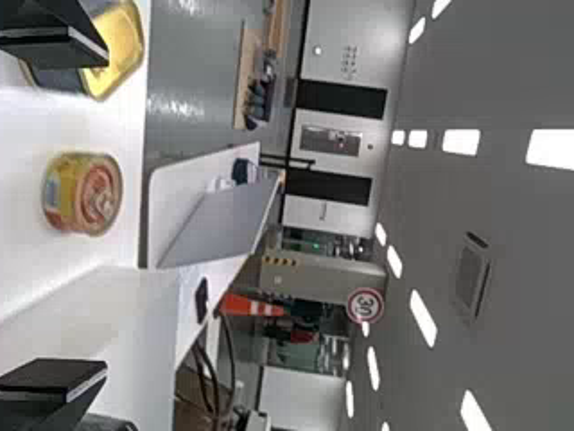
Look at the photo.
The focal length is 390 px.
What's the distance from my viewpoint to the bin seen at (x=88, y=309)? Tell me briefly. Answer: Depth: 0.34 m.
Depth of the surface at (x=400, y=203) from the viewer? Answer in a sentence. Answer: That's 8.41 m.
Camera distance of the surface at (x=316, y=97)? Tell me briefly. Answer: 11.14 m or so.
For this image, determine the depth of the surface at (x=113, y=171). Answer in a sentence. Answer: It's roughly 0.38 m from the lens.
